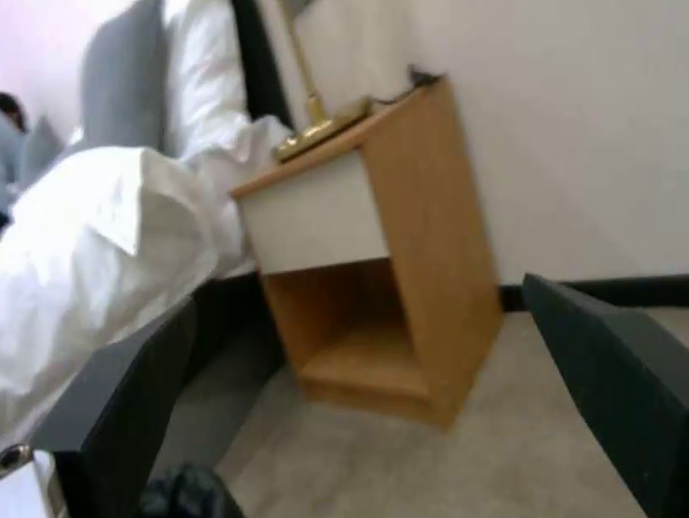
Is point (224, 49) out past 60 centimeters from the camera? yes
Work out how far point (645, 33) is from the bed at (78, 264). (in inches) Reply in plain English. Going straight from point (645, 33) to the bed at (78, 264) covers 37.9 inches.
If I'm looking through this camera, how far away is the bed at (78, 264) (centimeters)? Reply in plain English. The camera is separated from the bed at (78, 264) by 69.4 centimeters.
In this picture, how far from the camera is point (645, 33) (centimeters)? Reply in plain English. Along the camera's viewing axis, point (645, 33) is 64.0 centimeters out.
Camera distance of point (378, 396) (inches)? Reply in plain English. The camera is separated from point (378, 396) by 33.2 inches.
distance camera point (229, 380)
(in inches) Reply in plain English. Point (229, 380) has a depth from the camera of 41.3 inches.
